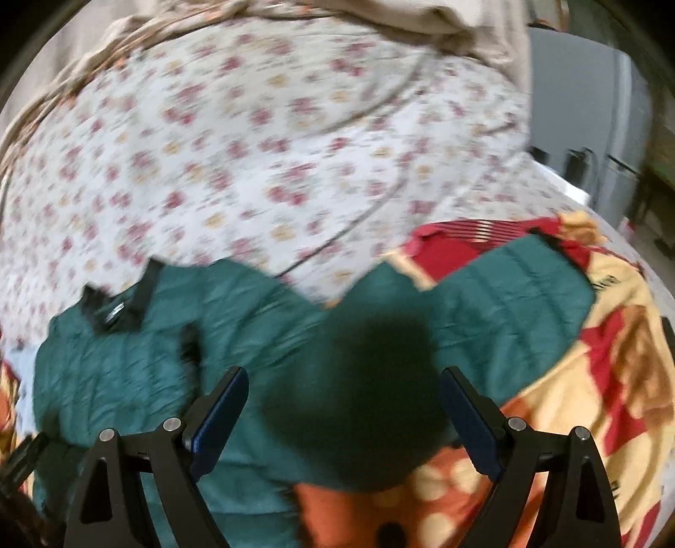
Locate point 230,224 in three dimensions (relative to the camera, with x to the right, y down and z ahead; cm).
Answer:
(-15.0, -10.2, 32.5)

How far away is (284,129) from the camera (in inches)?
12.49

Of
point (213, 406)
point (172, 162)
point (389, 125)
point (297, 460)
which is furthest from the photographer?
point (389, 125)

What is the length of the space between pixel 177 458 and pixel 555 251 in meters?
0.315

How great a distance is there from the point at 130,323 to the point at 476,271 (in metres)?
0.418

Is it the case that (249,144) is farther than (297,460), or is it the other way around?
(249,144)

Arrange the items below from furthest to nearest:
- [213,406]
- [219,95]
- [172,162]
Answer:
[172,162], [219,95], [213,406]

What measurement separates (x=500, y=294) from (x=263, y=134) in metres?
0.368

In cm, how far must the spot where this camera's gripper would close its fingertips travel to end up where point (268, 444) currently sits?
9.7

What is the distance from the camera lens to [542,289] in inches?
7.57

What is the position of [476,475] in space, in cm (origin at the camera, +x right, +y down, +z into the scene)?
(12.4, 16.1, 17.2)

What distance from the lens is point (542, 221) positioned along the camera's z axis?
0.262 meters

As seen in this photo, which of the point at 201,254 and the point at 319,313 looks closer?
the point at 319,313

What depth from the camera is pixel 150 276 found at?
0.278 metres

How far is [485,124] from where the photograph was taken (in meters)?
0.340

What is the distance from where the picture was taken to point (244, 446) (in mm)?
184

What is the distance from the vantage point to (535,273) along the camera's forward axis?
20.3 centimetres

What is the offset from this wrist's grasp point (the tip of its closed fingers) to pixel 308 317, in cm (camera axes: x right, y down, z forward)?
(-3.4, -1.8, 13.5)

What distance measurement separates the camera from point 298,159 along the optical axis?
338mm

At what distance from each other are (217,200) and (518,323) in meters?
0.392

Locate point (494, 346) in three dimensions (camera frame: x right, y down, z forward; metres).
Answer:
(0.137, 0.043, 0.200)

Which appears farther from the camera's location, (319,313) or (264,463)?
(319,313)

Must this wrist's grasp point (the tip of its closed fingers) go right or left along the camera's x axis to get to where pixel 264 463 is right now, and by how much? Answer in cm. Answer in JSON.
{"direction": "left", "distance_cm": 6.1}

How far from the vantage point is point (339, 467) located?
0.147 meters

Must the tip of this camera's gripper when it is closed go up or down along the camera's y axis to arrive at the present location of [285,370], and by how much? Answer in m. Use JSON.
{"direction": "down", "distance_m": 0.023}

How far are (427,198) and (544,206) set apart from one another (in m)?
0.222

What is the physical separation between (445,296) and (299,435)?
18.8cm
